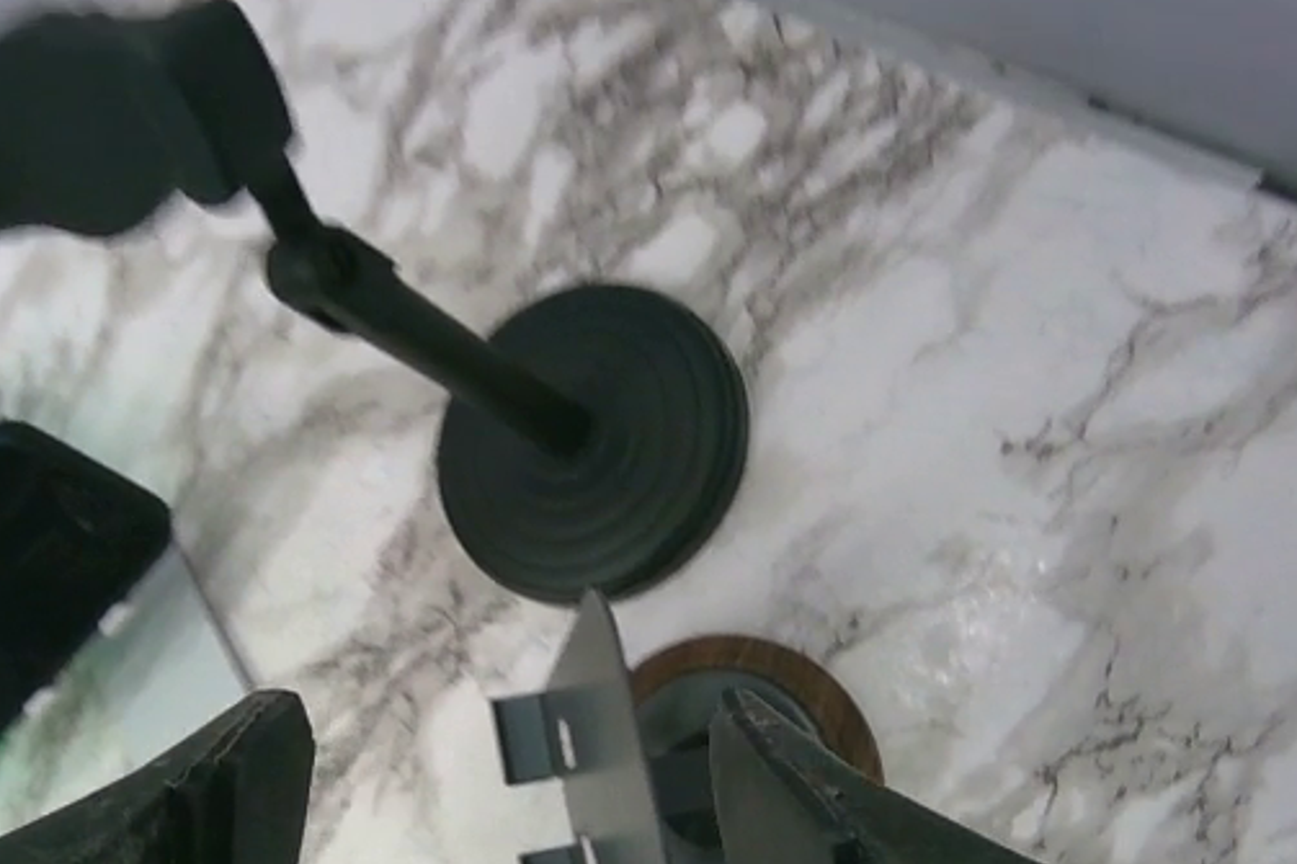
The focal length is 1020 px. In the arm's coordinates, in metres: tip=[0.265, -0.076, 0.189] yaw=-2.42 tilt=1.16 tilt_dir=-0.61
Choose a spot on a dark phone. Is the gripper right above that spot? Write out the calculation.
Dark phone: pixel (6, 568)
Where the gripper would land: (645, 742)
Error right in the picture ≈ -0.251 m
Error up in the picture ≈ 0.075 m
Picture right, in the arm's axes = (cos(yaw), sin(yaw)) = (cos(-2.42), sin(-2.42)) = (-0.751, -0.661)
Picture up, in the arm's axes = (-sin(yaw), cos(yaw)) = (0.661, -0.751)
Move = error right × picture right + error up × picture up = -0.251 × (-0.751, -0.661) + 0.075 × (0.661, -0.751) = (0.238, 0.110) m
Target = tip + move = (0.265, -0.076) + (0.238, 0.110) = (0.503, 0.034) m
Length of the move = √(0.238² + 0.110²) = 0.262 m
Lined up (within 0.02 m)? 0.262 ≥ 0.02, so no
